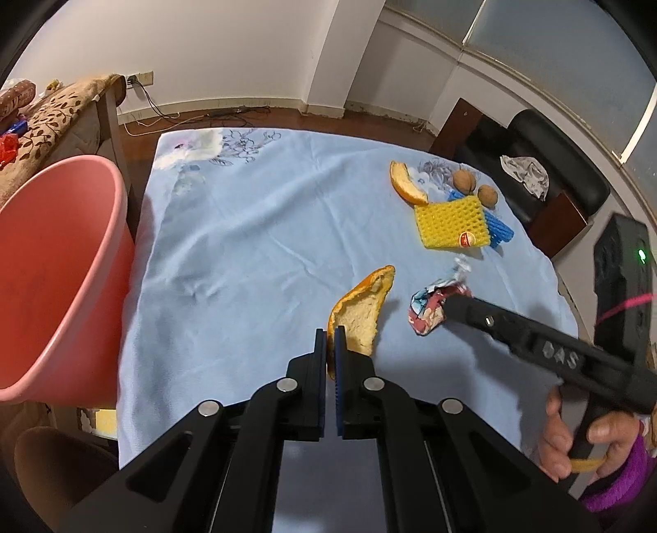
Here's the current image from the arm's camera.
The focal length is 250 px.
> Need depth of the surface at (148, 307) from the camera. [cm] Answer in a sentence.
From the lens, the surface at (148, 307) is about 12.0 centimetres away.
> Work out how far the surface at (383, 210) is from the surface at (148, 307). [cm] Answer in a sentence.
As the crow flies, the surface at (383, 210) to the surface at (148, 307) is 22.3 centimetres.
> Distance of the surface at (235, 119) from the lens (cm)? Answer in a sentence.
Looking through the camera, the surface at (235, 119) is about 121.4 centimetres away.
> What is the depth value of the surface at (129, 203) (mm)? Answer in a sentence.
In this image, the depth of the surface at (129, 203) is roughly 736 millimetres.
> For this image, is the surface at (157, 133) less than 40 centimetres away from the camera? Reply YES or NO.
NO
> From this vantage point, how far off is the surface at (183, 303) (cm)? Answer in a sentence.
The surface at (183, 303) lies at roughly 13.6 centimetres from the camera.
